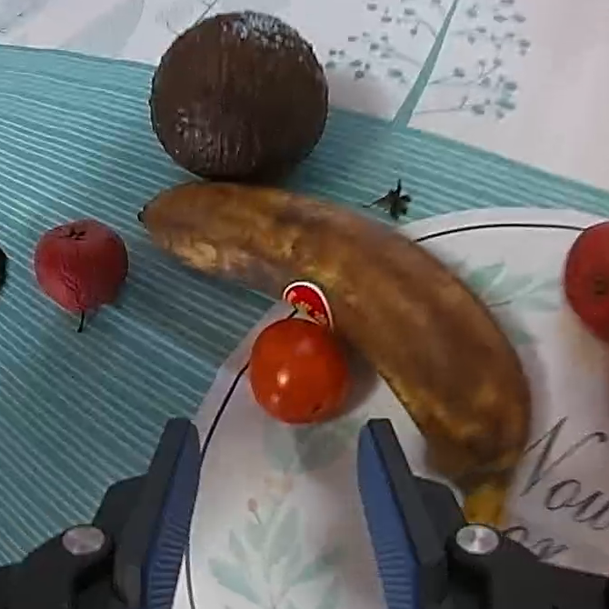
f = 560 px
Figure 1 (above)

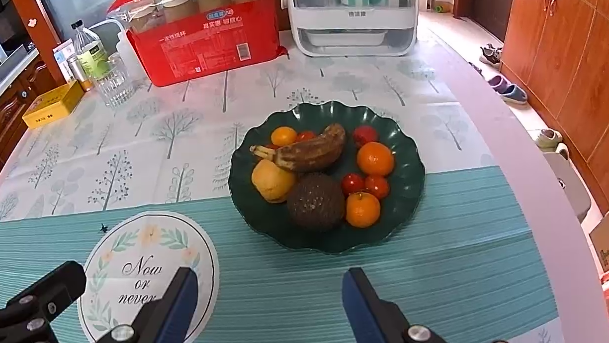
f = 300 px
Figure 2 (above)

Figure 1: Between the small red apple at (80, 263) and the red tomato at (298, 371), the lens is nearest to the red tomato.
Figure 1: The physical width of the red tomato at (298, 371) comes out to 1.1 in.
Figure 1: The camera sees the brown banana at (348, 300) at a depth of 5.6 in.
